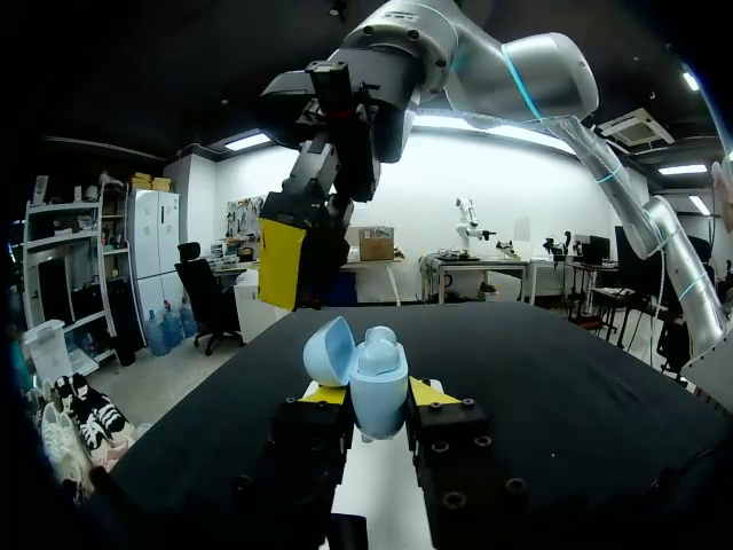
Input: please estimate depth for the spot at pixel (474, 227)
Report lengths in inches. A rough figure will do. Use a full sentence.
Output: Measured from the camera, the spot at pixel (474, 227) is 101 in away.
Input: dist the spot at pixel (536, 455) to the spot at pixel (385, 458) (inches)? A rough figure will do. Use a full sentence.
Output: A straight line from the spot at pixel (536, 455) to the spot at pixel (385, 458) would be 5 in long.
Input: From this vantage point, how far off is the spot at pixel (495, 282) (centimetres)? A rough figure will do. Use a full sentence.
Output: Measured from the camera, the spot at pixel (495, 282) is 300 cm away.
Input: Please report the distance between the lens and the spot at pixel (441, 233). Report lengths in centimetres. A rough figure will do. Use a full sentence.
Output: In camera coordinates, the spot at pixel (441, 233) has a depth of 298 cm.
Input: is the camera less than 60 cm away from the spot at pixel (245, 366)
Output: Yes
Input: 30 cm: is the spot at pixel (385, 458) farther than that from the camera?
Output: No
